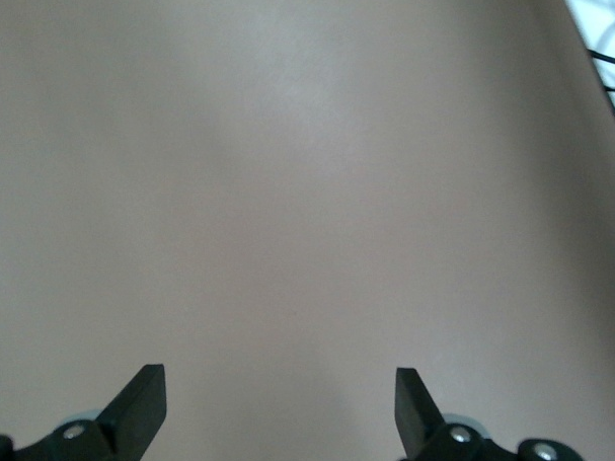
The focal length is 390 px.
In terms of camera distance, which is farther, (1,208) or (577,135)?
(1,208)

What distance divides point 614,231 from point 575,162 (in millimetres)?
88

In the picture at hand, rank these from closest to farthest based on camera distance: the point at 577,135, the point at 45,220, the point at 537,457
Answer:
the point at 537,457, the point at 577,135, the point at 45,220

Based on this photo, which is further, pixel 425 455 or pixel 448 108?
pixel 448 108

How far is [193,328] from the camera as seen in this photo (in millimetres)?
448

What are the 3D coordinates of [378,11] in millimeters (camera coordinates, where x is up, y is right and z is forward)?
(246, 80, 439)

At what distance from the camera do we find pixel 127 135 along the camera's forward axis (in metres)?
0.446

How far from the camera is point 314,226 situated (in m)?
0.444

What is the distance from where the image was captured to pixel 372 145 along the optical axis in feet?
1.447

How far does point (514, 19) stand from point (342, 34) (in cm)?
18.9

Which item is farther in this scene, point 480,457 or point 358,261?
point 358,261

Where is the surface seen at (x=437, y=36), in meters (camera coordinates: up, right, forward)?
(0.217, 0.146, 0.437)

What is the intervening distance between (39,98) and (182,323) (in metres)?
0.306

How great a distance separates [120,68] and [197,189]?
164 mm

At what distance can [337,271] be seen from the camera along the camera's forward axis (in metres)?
0.444

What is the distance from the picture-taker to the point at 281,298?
17.54 inches

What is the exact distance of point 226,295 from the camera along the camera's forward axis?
1.465 feet

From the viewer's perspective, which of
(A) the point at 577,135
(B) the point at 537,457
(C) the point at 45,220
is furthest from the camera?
(C) the point at 45,220

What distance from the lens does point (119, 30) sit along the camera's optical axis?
0.444 meters

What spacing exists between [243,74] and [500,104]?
290 mm

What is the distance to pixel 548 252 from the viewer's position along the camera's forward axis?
17.21 inches

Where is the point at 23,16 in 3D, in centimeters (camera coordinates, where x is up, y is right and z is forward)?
(24.3, -32.3, 44.6)

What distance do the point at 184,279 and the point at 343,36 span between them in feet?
1.076
